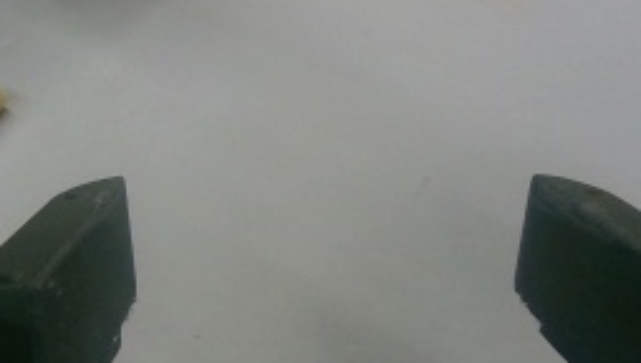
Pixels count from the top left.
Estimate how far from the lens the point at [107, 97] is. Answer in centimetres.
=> 18.6 centimetres
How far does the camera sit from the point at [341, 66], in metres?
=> 0.198 metres
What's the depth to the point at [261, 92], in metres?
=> 0.190 metres
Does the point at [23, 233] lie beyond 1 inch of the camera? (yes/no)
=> yes
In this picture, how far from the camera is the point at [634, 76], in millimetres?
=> 200 millimetres
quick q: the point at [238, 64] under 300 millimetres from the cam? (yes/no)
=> yes
